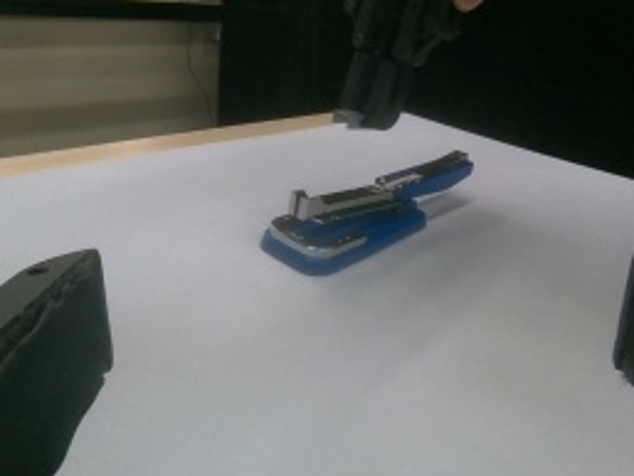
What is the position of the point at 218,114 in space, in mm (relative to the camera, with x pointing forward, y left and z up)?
(1883, 349, 436)

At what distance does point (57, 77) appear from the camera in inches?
59.90

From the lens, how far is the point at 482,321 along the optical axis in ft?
1.015

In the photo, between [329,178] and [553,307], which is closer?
[553,307]

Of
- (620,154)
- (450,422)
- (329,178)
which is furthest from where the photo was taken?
(620,154)

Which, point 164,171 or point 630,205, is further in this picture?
point 630,205

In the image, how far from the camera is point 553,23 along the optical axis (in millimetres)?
822

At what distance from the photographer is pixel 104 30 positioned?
156.6 centimetres

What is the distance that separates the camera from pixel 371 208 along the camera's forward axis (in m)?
0.378

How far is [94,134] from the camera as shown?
65.59 inches

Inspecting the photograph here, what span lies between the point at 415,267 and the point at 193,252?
0.475ft

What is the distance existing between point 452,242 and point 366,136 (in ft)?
0.815

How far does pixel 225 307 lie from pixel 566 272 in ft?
0.798

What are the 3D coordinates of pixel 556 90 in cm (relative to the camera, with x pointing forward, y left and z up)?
(83.9, -37.3, 23.1)

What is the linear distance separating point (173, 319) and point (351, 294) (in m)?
0.104

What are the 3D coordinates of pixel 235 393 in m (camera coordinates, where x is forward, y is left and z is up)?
(0.233, 0.036, -0.068)

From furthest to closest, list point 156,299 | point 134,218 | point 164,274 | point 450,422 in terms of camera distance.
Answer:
point 134,218 > point 164,274 > point 156,299 > point 450,422

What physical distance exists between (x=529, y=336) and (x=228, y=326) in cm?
16.7

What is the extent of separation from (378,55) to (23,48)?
4.795ft

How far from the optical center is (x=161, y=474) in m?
0.192

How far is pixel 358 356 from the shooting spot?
26.7 cm

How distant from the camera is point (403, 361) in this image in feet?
0.880

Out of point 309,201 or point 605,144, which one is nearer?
point 309,201
